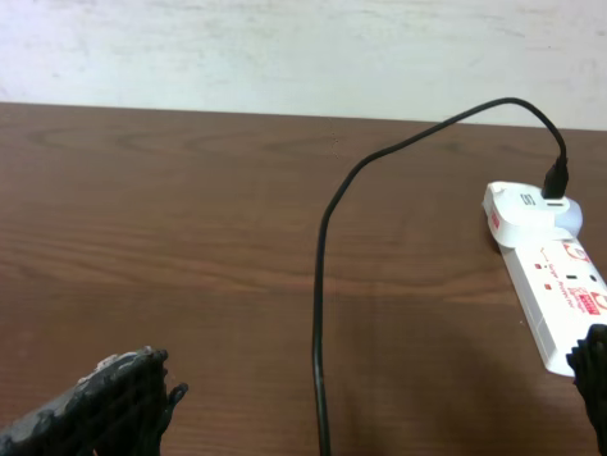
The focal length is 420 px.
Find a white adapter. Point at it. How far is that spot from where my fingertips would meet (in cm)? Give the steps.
Where the fingertips would meet: at (356, 376), depth ≈ 9.5 cm
White adapter: at (564, 293), depth ≈ 28.4 cm
Ahead = object depth - fingertip depth = 28.4 - 9.5 = 18.9 cm
Right of the fingertips ≈ 14.2 cm
Down from the fingertips ≈ 1.3 cm
Distance = sqrt(ahead^2 + right^2 + down^2) = sqrt(18.9^2 + 14.2^2 + 1.3^2) = 23.7 cm
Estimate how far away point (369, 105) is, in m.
0.588
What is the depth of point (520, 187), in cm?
36.0
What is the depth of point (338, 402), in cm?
24.9
